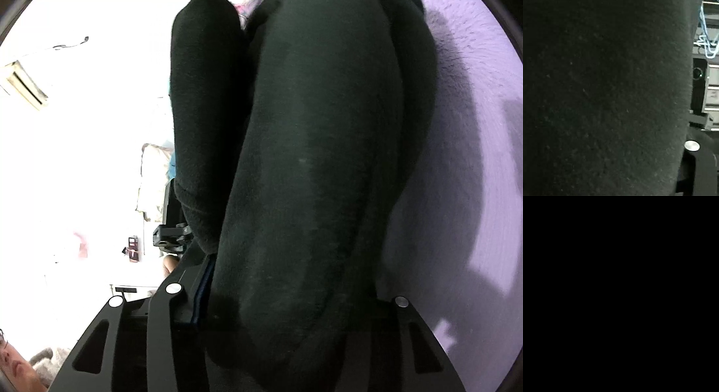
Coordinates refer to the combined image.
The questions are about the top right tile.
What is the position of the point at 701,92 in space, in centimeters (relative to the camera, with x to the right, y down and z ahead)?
(11.1, -0.5, 27.2)

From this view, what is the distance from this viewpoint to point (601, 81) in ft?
0.189

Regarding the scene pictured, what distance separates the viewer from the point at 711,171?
2.94 inches

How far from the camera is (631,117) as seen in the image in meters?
0.060

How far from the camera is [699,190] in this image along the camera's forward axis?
0.067 meters

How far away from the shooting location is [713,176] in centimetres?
7.2

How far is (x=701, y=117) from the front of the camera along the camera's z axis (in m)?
0.286

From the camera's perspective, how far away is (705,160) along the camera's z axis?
0.081 m

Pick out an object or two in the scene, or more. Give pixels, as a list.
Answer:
- large black fleece garment (595, 47)

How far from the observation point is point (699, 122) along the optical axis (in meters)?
0.288
